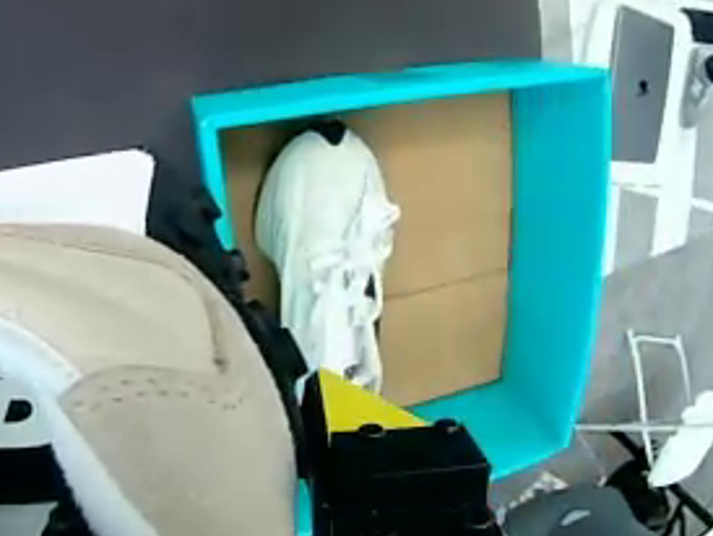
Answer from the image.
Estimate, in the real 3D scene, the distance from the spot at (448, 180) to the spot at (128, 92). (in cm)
29.6 cm
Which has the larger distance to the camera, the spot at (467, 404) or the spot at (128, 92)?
the spot at (467, 404)
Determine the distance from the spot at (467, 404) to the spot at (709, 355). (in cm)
241.8 cm
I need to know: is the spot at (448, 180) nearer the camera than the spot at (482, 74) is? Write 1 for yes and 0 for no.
0
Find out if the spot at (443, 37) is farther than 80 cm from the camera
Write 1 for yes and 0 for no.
0
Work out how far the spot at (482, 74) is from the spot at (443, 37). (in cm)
11.7 cm
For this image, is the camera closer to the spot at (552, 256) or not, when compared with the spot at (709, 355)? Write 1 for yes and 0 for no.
1
